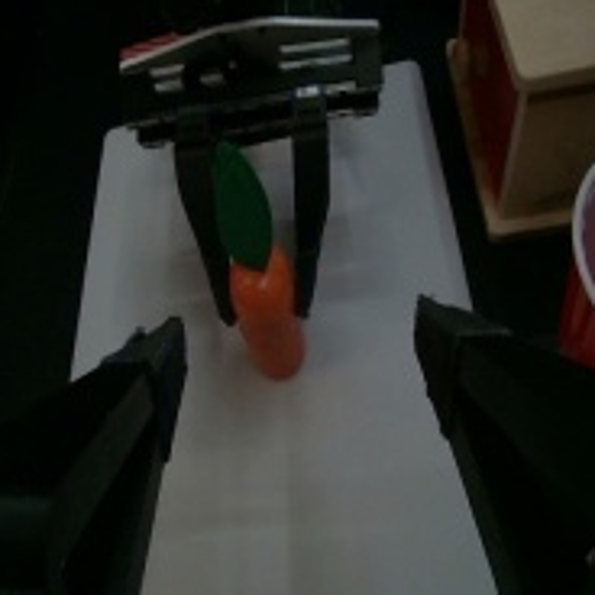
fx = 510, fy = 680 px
Input: How far apart, point to point, are the spot at pixel (483, 519) and the orange-brown box at (583, 21)?
Output: 24.1 cm.
Input: Which has the larger depth value, the spot at pixel (331, 305) or the white mat at (350, 506)?
Output: The spot at pixel (331, 305).
Input: distance from camera to the spot at pixel (580, 163)?
Output: 29.9 cm.
Input: Could you estimate how far the orange-brown box at (583, 21) is from the camera?
Output: 26.2 cm.
Input: What is the range offset of the spot at pixel (373, 386) behind the spot at pixel (53, 480)?
Output: 24.0 cm.
Input: What's the as-the-crow-flies distance from the white mat at (350, 506) to the carrot at (263, 315)?
Output: 9.0 cm.
